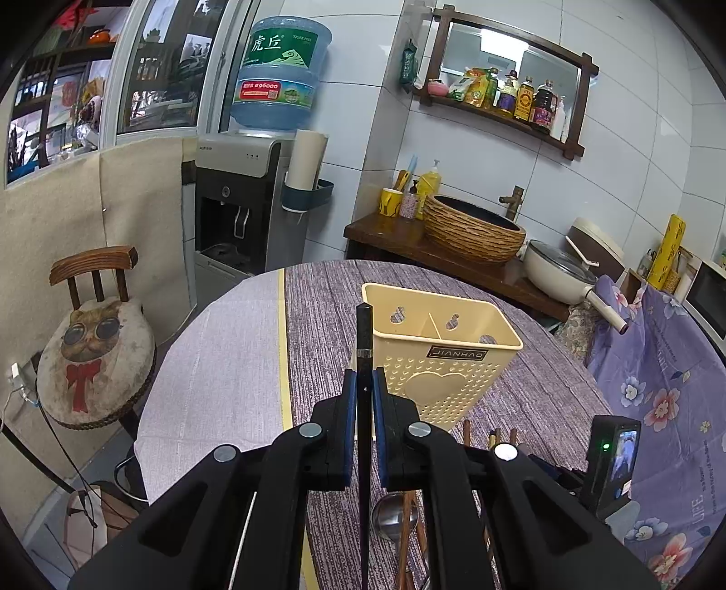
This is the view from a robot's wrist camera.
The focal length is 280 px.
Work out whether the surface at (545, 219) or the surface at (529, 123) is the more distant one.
surface at (545, 219)

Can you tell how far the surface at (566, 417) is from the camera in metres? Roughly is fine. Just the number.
0.35

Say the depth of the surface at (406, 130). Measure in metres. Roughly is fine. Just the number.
1.04

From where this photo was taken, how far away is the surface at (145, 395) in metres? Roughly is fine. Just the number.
0.37

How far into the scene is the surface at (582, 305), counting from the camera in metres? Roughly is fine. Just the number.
0.71

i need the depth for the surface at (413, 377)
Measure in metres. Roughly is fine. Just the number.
0.22

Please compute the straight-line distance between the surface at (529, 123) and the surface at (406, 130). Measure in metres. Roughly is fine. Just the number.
0.54

